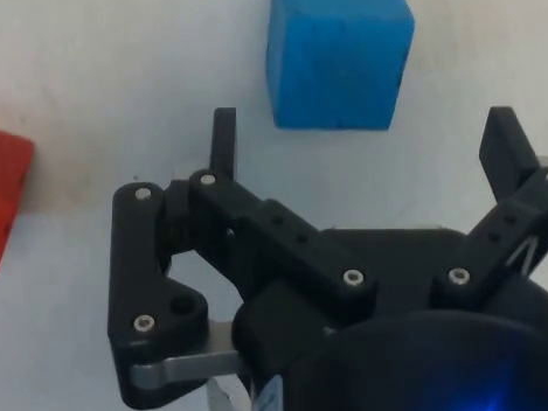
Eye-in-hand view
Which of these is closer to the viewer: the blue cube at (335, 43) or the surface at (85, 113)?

The nearer one is the blue cube at (335, 43).

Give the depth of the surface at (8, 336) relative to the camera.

It's 42.5 cm away.

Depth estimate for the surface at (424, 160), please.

It's about 37.3 cm away.

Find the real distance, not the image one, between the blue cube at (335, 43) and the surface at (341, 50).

My estimate is 0.4 cm.

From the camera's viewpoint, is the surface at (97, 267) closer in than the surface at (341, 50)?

no

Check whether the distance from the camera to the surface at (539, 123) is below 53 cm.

yes

